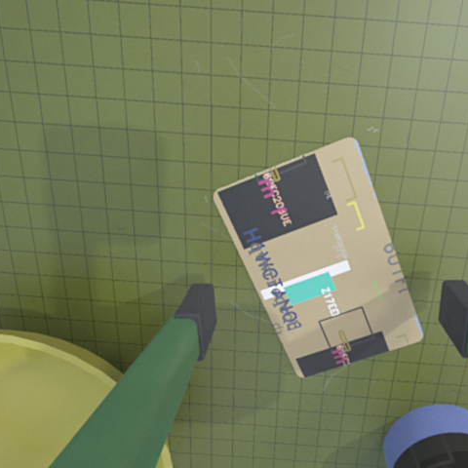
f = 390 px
For the fingers to line up with the bowl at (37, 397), the hand should shift 12 cm to the left.
Along the gripper's own axes, the surface at (71, 130) is offset from the fingertips by 9 cm to the left, 6 cm up and 2 cm forward.
The surface at (308, 174) is located 4 cm from the end effector's fingertips.
